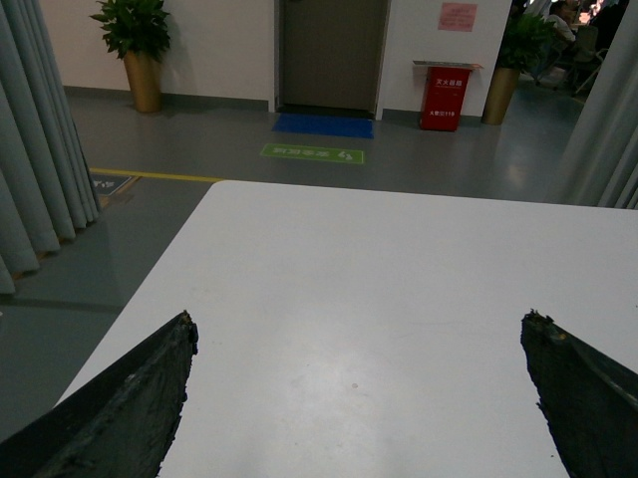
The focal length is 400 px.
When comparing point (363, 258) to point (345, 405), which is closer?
point (345, 405)

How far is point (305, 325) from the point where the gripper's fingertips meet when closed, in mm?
328

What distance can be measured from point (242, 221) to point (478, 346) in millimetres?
382

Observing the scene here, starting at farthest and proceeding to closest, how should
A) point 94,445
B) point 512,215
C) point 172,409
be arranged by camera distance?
point 512,215
point 172,409
point 94,445

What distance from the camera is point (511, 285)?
509 millimetres

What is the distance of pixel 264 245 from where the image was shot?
564mm

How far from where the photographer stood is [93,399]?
68 mm

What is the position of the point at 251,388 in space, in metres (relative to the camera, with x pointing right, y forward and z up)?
(-0.058, 0.345, -0.125)

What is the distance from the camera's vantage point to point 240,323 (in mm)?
420

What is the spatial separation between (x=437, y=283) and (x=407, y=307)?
0.071 meters

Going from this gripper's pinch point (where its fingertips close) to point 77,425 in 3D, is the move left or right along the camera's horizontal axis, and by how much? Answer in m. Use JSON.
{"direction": "left", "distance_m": 0.047}

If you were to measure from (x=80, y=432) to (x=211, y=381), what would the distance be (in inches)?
12.15

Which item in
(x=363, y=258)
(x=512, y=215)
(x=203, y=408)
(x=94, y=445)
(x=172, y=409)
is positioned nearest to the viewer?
(x=94, y=445)

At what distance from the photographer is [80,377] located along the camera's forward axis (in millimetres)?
346

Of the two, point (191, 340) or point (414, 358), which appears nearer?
point (191, 340)

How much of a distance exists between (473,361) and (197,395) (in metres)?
0.258

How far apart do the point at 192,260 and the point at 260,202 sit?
0.194m

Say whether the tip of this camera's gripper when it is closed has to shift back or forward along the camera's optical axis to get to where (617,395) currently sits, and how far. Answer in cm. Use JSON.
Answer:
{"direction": "back", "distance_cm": 3.0}

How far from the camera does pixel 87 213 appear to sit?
169.4 centimetres

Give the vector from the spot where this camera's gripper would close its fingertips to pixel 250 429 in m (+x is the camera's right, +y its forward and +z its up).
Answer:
(-0.062, 0.209, -0.124)

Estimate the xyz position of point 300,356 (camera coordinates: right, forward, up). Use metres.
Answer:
(-0.018, 0.383, -0.107)

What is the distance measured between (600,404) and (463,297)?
0.425m

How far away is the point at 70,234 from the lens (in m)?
1.580

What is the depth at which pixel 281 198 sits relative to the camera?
27.47 inches

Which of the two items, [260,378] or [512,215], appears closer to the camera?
[260,378]

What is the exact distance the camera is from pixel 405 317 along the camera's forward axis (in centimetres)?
44.2

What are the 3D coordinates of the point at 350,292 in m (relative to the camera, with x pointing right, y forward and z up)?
(0.038, 0.477, -0.057)
